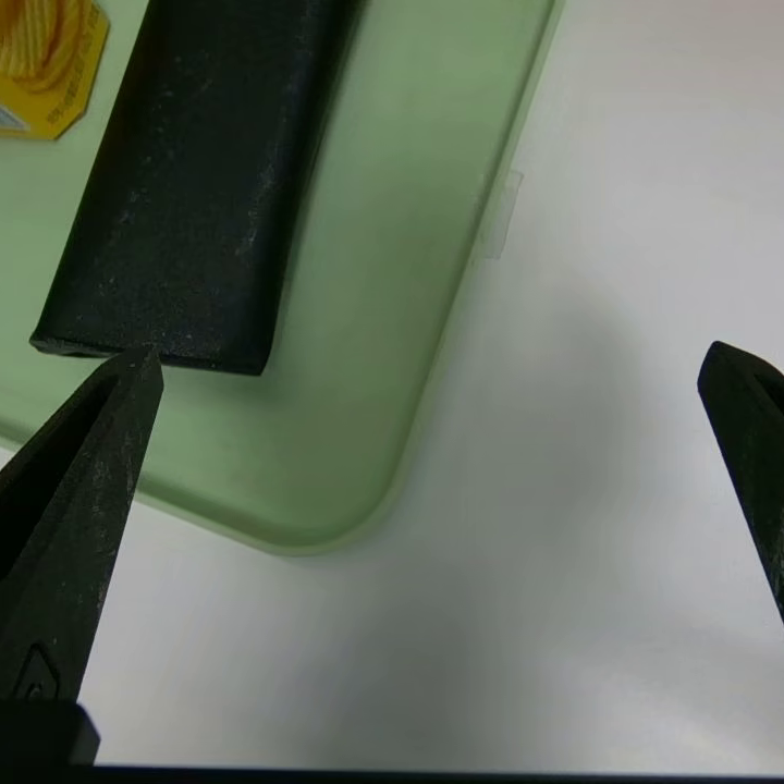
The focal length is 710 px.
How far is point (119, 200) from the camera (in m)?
0.21
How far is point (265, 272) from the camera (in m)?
0.21
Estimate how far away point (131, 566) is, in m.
0.23
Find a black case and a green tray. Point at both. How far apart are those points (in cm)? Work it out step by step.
Black case: pixel (170, 273), depth ≈ 20.9 cm
Green tray: pixel (277, 453), depth ≈ 22.9 cm
Offset in the image plane ≈ 6.2 cm
Depth offset = 22.9 − 20.9 = 2.0 cm
Straight-line distance = √(offset in the image plane² + depth offset²) = √(6.2² + 2.0²) = 6.5 cm
